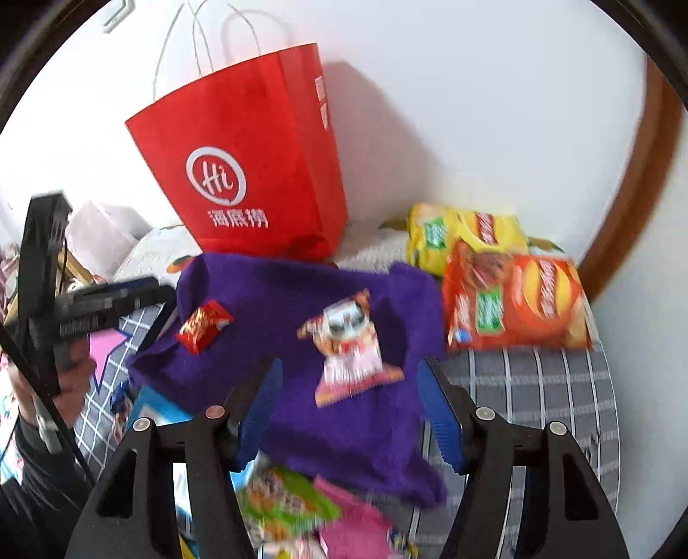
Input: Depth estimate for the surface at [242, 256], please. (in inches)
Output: Estimated at 13.1 inches.
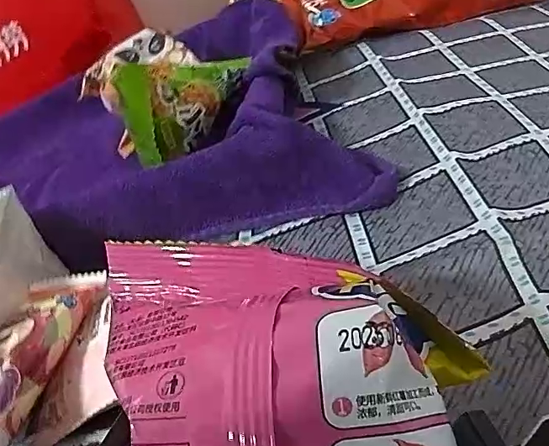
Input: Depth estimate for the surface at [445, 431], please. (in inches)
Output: Estimated at 3.2 inches.
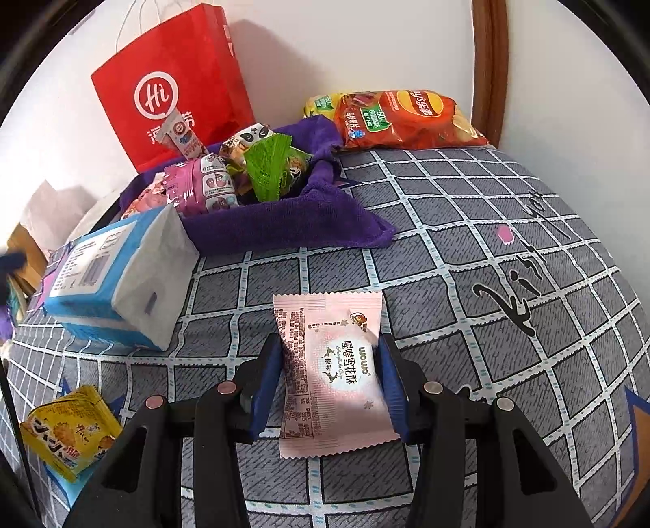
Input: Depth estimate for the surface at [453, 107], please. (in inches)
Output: Estimated at 9.6 inches.
